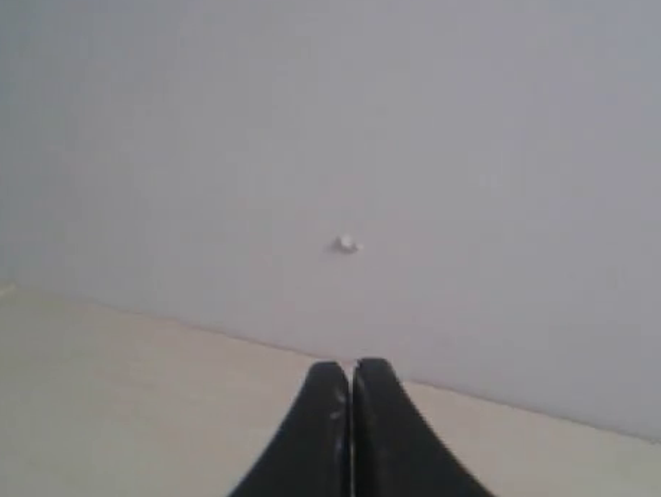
1. Which one is closer to the lens, the surface at 550,0 or the surface at 642,421, in this image? Answer in JSON.
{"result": "surface at 550,0"}
2. how far apart the surface at 608,143 and the surface at 642,316
Measure in cm. Answer in JSON.
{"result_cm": 12.3}
3. How far from the camera would you say the surface at 632,226 is, in cm? Answer in JSON.
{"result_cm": 46.0}
4. Next: the surface at 23,59 or the surface at 572,362, which is closer to the camera? Answer in JSON.
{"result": "surface at 572,362"}
5. Guess how far the surface at 608,143 is from the lens. Measure in cm. Answer in JSON.
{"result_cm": 44.6}
